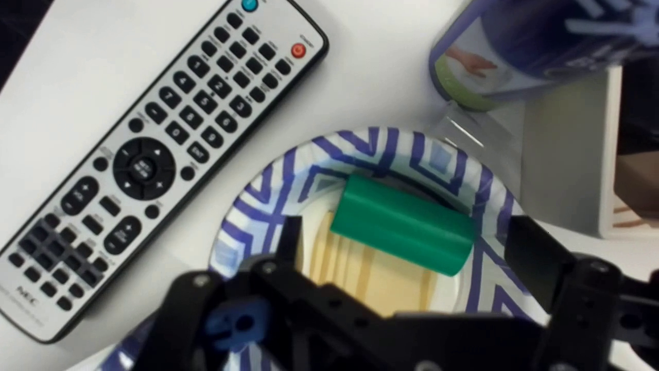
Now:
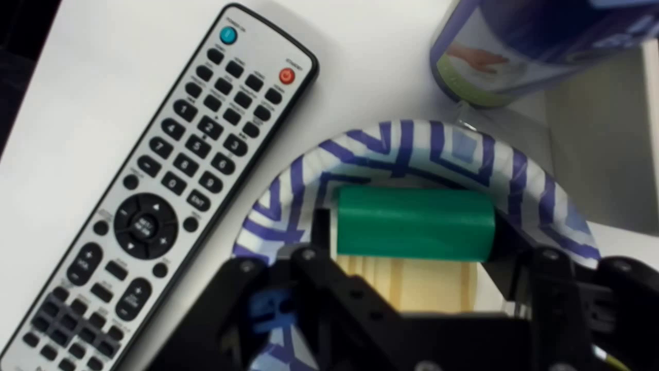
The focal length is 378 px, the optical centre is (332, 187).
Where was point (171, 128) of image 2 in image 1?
[182, 80]
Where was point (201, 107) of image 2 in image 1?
[213, 66]
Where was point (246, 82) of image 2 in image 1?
[259, 50]
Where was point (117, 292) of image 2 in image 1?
[107, 227]
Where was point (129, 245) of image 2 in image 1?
[126, 184]
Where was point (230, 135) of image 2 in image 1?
[237, 96]
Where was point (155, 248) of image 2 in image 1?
[151, 190]
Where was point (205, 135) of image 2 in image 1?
[213, 92]
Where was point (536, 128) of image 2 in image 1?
[511, 136]
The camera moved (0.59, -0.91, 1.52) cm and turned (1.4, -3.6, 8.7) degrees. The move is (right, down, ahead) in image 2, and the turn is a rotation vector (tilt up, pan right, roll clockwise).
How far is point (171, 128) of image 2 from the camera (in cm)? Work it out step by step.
Same point in image 1: (182, 80)
Lens distortion: small
With the camera's turn undone = (182, 80) rotated by (-1.4, 3.6, -8.7) degrees = (196, 114)
Shift in x = 196 − 171 = 25 px
Pixels from centre = 196 − 332 = -136 px
Depth = (focal length × move right − pixels from centre × move ahead) ÷ shift = (378 × 0.59 − (-136) × 1.52) ÷ 25 = (223.02 − (-206.72)) ÷ 25 = 429.74 ÷ 25 = 17.2 cm
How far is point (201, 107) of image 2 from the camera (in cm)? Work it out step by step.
Same point in image 1: (213, 66)
Lens distortion: small
With the camera's turn undone = (213, 66) rotated by (-1.4, 3.6, -8.7) degrees = (224, 95)
Shift in x = 224 − 201 = 23 px
Pixels from centre = 224 − 332 = -108 px
Depth = (focal length × move right − pixels from centre × move ahead) ÷ shift = (378 × 0.59 − (-108) × 1.52) ÷ 23 = (223.02 − (-164.16)) ÷ 23 = 387.18 ÷ 23 = 16.8 cm
